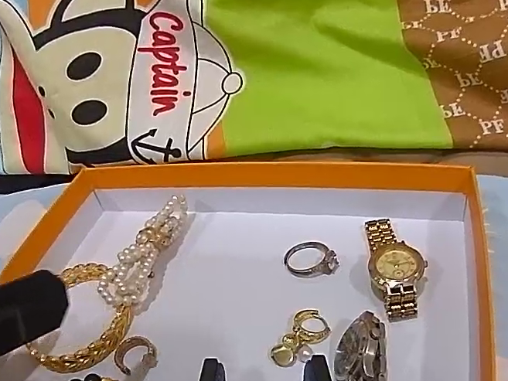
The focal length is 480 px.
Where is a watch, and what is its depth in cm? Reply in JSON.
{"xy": [396, 265], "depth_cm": 18.8}
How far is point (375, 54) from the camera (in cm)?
31.0
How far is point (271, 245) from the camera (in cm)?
22.6
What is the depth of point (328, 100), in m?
0.32
